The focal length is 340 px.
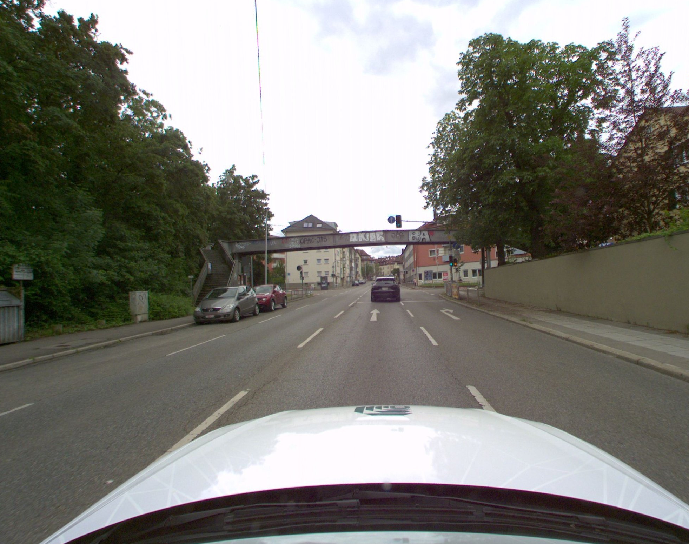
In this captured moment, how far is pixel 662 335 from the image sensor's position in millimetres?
6640

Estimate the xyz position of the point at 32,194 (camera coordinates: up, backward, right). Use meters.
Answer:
(3.11, -15.23, -12.53)

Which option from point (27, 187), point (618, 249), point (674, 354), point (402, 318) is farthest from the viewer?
point (27, 187)

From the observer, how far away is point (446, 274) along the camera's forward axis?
5296cm

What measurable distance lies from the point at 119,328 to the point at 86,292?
2.49 metres

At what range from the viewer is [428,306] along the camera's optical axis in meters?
18.3

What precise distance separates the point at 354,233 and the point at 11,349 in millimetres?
25646

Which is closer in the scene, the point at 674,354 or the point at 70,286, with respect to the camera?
the point at 674,354

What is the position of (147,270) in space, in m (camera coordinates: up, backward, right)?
(0.08, -17.06, -9.12)

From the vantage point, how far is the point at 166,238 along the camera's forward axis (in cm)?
1980

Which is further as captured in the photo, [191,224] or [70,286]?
[191,224]

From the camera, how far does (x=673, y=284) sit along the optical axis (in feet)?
22.7

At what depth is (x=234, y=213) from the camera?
38917 millimetres

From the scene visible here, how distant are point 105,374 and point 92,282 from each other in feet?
30.9

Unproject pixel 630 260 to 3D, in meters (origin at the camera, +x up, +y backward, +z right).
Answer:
(0.31, -8.12, 7.44)

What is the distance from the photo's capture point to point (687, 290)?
658cm

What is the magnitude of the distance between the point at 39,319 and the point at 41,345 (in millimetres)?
3044

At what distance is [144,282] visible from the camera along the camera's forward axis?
1680cm

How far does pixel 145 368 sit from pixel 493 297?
17.7m

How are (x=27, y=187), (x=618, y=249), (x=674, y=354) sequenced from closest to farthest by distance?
(x=674, y=354) → (x=618, y=249) → (x=27, y=187)

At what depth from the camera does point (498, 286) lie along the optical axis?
18.4 metres

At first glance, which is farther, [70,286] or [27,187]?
[27,187]

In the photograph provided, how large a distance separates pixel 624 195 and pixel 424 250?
5410 cm
